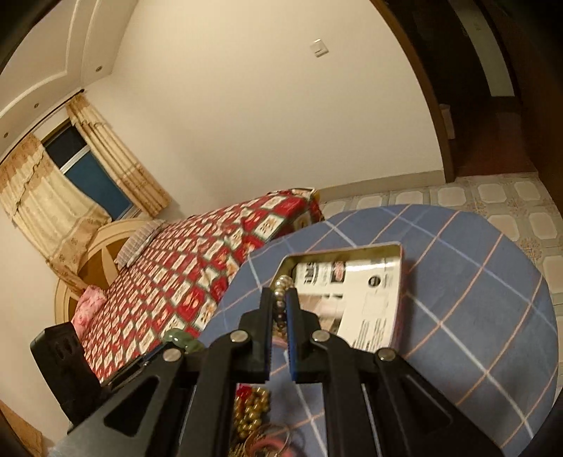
> How much further away from here is pixel (350,194) than pixel (333,72)?
0.61 meters
> Say the depth of pixel (190,192).
2.38 meters
> How far is pixel (102,174) away from pixel (137,123)?
0.74 meters
> Of pixel (102,174) and pixel (445,151), which sits deeper in the scene?
pixel (102,174)
> Say the depth of pixel (445,257).
0.22 meters
> how far away is pixel (137,123) from the camera in this shot
1.88 meters
